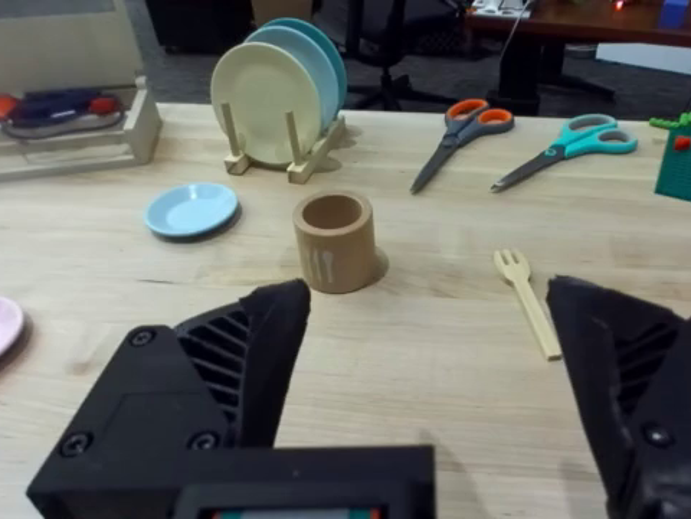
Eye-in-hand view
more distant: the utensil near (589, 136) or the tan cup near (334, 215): the utensil
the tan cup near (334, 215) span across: 54 millimetres
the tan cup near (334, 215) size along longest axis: 80 millimetres
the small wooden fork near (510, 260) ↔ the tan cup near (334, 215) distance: 147 millimetres
